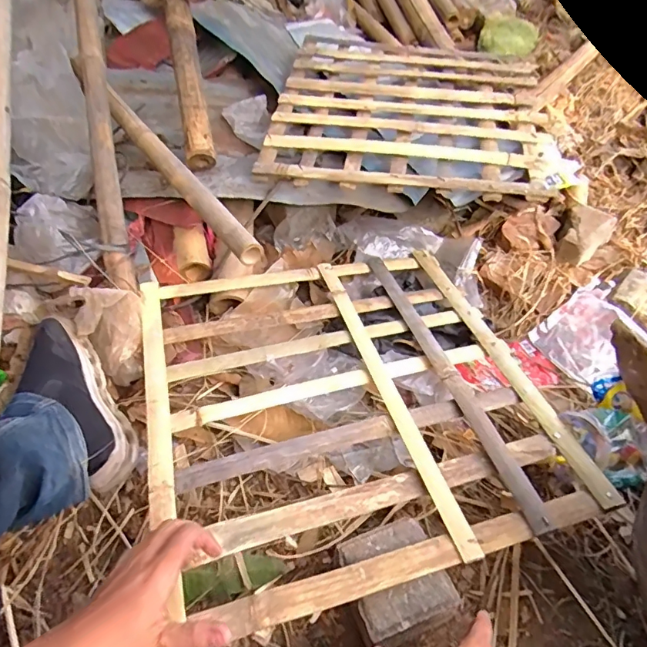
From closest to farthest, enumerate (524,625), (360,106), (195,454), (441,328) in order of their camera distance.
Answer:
(524,625) → (195,454) → (441,328) → (360,106)

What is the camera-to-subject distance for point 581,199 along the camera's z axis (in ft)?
3.21

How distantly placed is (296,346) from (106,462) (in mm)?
294

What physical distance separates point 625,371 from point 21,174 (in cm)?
108.2

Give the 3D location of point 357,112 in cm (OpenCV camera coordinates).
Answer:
(7.4, -45.2, 105.0)

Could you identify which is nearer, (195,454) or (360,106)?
(195,454)

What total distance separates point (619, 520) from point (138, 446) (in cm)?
63.1

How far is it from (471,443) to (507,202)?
51.5 cm

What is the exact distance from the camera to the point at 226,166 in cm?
100.4

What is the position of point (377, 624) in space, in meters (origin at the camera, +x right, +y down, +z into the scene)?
(0.051, 0.289, 0.471)

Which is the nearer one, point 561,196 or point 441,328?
point 441,328

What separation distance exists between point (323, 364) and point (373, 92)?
69.9 centimetres

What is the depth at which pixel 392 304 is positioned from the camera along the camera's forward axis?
81.8 centimetres

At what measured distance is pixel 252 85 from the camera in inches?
50.88

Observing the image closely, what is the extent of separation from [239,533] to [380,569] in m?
0.15

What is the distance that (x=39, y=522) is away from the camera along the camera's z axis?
1.972 ft

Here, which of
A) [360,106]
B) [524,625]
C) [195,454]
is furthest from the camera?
[360,106]

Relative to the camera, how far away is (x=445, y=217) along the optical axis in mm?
987

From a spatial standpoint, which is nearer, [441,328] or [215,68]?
[441,328]

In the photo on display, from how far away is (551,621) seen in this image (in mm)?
537

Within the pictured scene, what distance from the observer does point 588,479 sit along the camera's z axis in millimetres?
594

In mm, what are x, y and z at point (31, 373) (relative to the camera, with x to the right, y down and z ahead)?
(-387, 67, 648)

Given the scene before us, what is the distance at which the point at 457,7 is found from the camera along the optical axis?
4.664ft
